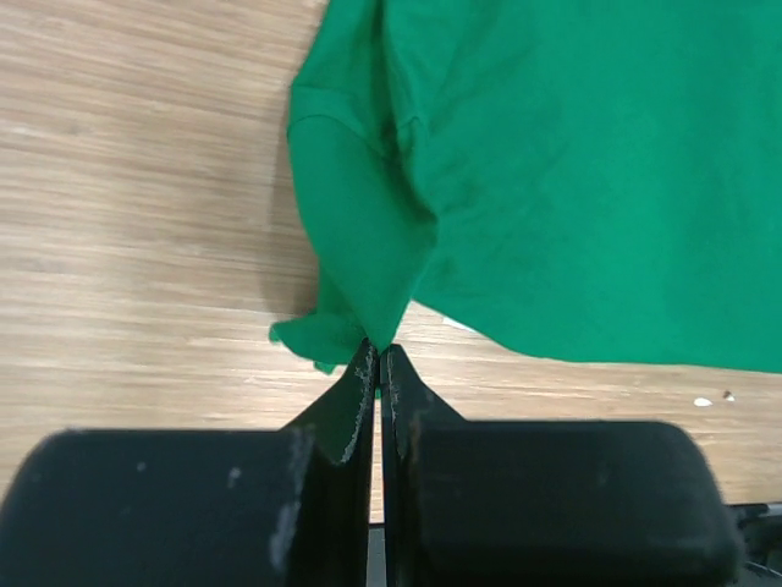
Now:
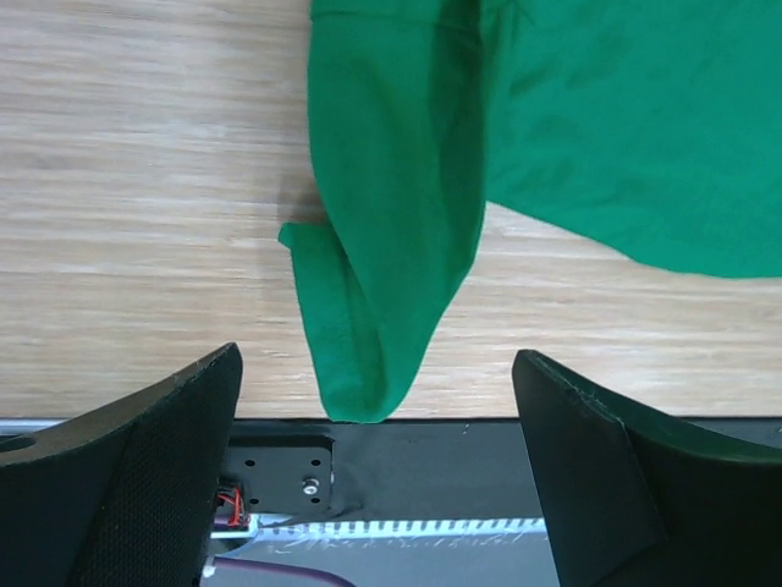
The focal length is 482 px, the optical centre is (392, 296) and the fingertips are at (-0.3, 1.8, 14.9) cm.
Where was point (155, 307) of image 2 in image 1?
[104, 402]
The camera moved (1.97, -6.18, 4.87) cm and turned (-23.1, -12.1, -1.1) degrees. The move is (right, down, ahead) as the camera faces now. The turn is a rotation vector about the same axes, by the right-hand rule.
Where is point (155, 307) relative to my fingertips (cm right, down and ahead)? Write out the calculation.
Match in image 1: (104, 402)
Lens distortion: small
Corrected for the turn = (104, 402) rotated by (23.1, 12.1, 1.1) degrees = (230, 199)
Shift in y = 199 − 307 = -108 px
Pixels from centre = 199 − 296 = -97 px
Depth = (focal length × move down − pixels from centre × move ahead) ÷ shift = (482 × (-6.18) − (-97) × 4.87) ÷ (-108) = (-2978.76 − (-472.39)) ÷ (-108) = -2506.37 ÷ (-108) = 23.2 cm
Right of the camera = (x − centre x) × depth ÷ focal length = (155 − 392) × 23.2 ÷ 482 = -11.4 cm
Down from the camera = (y − centre y) × depth ÷ focal length = (307 − 296) × 23.2 ÷ 482 = 0.5 cm
Offset = (right, down, depth) − fingertips = (-11.4, 0.5, 23.2) − (-0.3, 1.8, 14.9) = (-11.1, -1.3, 8.3) cm
Between the fingers? no
